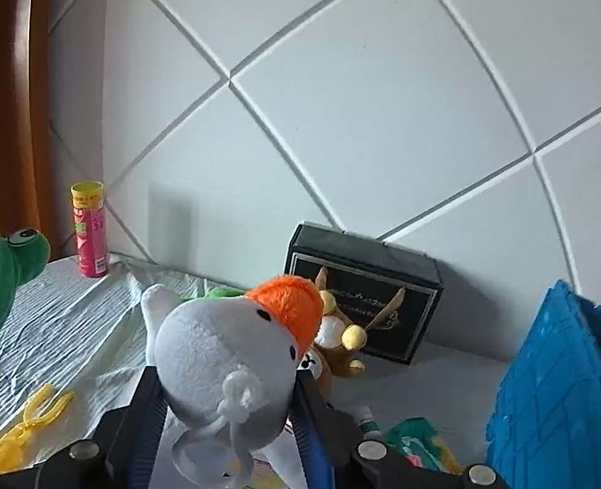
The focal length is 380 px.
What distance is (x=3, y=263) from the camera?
0.541 ft

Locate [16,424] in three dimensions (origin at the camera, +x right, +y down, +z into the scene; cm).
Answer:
(-39.3, 25.2, 38.3)

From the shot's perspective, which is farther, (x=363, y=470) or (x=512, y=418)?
(x=512, y=418)

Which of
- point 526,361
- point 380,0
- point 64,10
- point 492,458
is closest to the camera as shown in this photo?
point 492,458

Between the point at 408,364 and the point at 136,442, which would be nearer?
the point at 136,442

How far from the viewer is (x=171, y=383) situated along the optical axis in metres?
0.10

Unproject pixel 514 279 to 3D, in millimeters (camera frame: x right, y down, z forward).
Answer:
(458, 61, 713)

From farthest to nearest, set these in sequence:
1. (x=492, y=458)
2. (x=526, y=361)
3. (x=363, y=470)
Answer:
(x=526, y=361), (x=492, y=458), (x=363, y=470)

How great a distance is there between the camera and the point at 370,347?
0.69 m

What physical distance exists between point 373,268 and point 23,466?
1.976 feet

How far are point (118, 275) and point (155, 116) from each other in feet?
1.18

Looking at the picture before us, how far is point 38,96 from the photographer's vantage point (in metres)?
0.66

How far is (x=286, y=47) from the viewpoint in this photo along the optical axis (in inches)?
24.85

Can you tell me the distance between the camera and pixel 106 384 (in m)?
0.50

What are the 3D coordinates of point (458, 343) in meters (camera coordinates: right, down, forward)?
(0.365, 0.210, 0.794)

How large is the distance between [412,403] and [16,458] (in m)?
0.61

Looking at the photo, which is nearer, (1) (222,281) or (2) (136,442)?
(2) (136,442)

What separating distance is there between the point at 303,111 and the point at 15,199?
0.71 m

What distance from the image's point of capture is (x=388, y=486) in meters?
0.07

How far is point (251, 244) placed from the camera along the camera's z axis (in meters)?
0.80

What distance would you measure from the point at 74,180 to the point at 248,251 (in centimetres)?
47.6

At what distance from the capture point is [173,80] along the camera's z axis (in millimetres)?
687

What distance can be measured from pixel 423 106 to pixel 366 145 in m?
0.13
